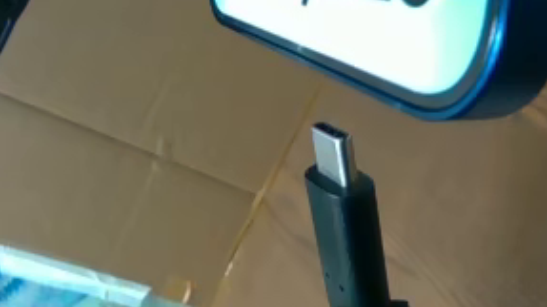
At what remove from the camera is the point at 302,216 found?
86.9 cm

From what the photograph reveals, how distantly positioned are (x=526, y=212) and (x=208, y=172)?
0.581 meters

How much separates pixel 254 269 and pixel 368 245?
2.864ft

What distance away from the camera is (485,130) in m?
0.599

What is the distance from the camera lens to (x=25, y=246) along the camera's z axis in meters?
0.977

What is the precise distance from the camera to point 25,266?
98.6 cm

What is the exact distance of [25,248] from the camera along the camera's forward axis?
0.978m

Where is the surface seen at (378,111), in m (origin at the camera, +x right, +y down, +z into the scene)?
(0.138, -0.055, 0.798)

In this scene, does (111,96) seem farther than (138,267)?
No

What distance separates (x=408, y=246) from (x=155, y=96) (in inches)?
18.77

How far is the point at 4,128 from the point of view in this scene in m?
0.918

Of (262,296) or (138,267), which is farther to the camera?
(138,267)

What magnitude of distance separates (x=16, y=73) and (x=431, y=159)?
1.928ft

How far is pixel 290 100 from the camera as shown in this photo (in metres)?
0.987

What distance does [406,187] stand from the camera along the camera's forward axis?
2.226 feet

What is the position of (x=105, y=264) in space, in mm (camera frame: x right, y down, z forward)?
(-258, 172, 1012)

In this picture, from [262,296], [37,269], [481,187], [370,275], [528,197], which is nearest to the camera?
[370,275]

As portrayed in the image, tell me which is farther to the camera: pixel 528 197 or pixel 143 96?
pixel 143 96

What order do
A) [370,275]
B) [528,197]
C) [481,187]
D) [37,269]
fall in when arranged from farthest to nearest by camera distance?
1. [37,269]
2. [481,187]
3. [528,197]
4. [370,275]

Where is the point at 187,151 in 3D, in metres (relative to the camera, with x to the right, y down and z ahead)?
(-0.128, -0.004, 0.981)

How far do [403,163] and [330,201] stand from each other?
635 millimetres

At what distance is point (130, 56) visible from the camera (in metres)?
0.920

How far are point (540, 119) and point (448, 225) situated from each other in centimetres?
13.5
